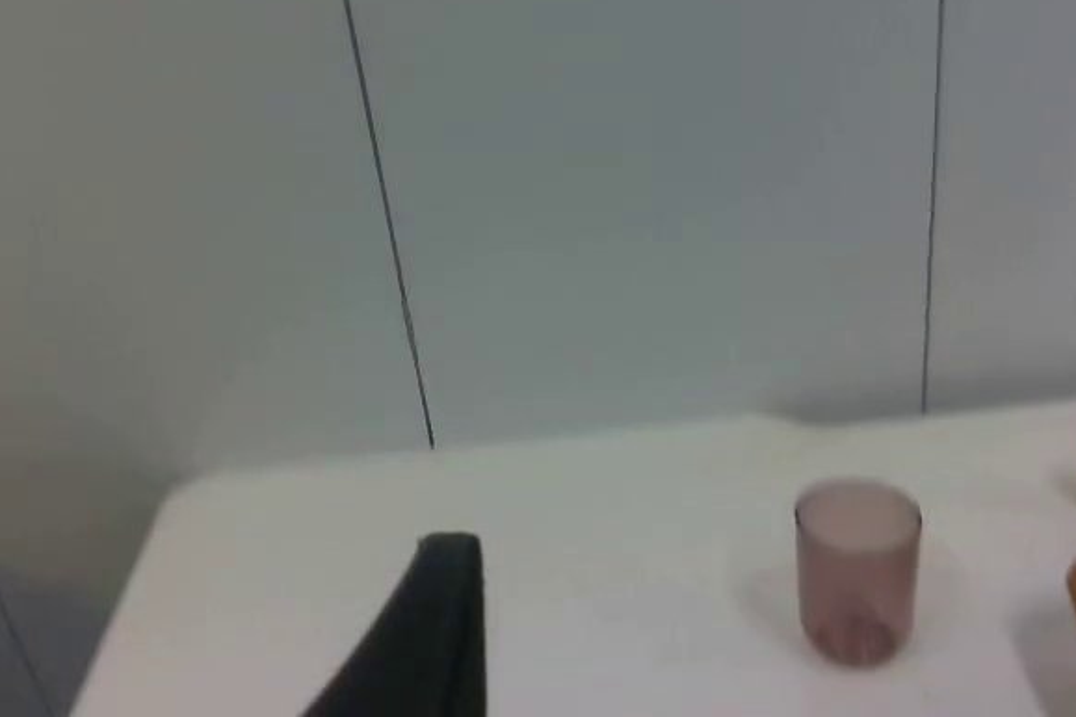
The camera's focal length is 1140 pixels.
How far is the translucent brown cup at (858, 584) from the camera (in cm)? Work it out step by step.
Actual span ~ 10.7 cm
Edge pixels: (858, 480), (858, 665)
Span in the image = 665 - 480 = 185 px
Distance from the camera = focal length * actual span / span in the image = 1140 * 10.7 / 185 = 65.9 cm
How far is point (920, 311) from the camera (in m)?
0.889
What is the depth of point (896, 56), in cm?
79.2
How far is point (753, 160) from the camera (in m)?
0.828
